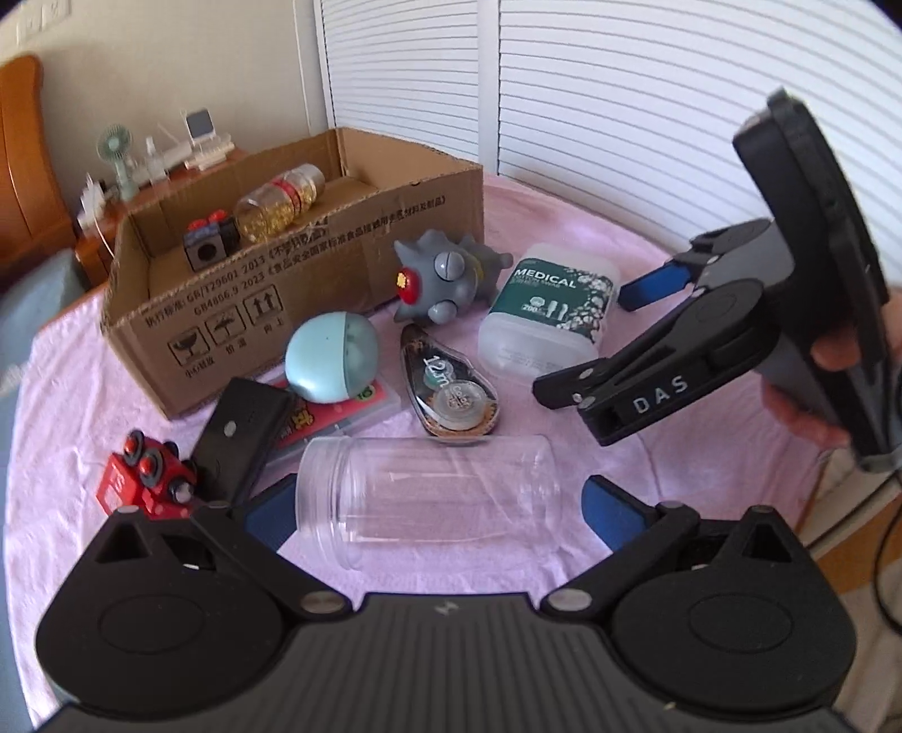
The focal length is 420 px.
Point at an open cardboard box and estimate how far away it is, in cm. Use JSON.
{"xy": [316, 270], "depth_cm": 22.3}
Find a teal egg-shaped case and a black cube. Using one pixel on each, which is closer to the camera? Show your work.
Teal egg-shaped case: pixel (330, 358), depth ≈ 19.9 cm
Black cube: pixel (206, 245), depth ≈ 29.7 cm
Comparison: 19.9 < 29.7
Answer: teal egg-shaped case
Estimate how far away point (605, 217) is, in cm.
55.7
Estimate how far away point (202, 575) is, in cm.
5.9
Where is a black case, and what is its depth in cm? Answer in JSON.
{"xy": [243, 435], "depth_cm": 18.2}
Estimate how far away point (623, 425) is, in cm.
14.4
